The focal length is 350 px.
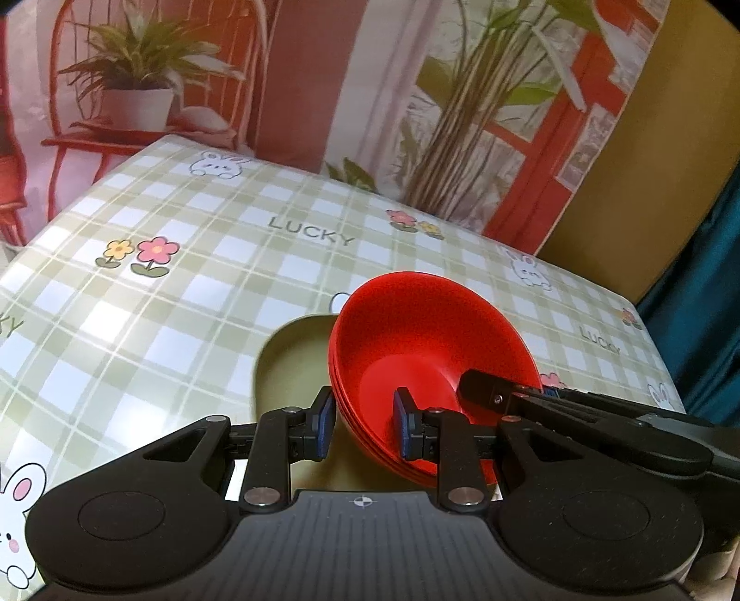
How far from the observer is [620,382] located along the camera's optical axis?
35.5cm

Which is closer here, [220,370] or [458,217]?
[220,370]

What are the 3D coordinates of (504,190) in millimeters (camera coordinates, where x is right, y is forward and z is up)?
(205, 466, 182)

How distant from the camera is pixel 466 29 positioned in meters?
0.307

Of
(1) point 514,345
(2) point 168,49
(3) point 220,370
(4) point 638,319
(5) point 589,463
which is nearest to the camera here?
(5) point 589,463

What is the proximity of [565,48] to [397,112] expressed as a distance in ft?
0.834

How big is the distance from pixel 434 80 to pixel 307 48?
16.9 cm

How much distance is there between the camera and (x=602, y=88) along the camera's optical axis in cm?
31.1

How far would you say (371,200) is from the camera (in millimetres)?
443

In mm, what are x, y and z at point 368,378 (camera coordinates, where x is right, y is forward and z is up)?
(0, 169, -33)

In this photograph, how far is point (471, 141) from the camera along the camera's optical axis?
42.0cm

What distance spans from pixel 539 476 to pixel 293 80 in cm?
48.5

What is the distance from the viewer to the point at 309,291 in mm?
290

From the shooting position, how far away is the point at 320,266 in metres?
0.316

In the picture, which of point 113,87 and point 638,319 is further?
point 638,319

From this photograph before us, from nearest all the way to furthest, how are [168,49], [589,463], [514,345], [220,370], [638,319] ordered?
[589,463] → [514,345] → [220,370] → [168,49] → [638,319]

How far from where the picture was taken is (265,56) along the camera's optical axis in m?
0.342

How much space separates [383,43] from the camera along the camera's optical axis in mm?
332

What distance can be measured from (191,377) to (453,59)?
448 millimetres

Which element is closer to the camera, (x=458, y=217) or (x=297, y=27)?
(x=297, y=27)

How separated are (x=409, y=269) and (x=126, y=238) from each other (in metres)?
0.287

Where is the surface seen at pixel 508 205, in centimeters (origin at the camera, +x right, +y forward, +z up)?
(21.7, 48.2, 16.4)

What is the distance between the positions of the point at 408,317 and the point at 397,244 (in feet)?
0.730
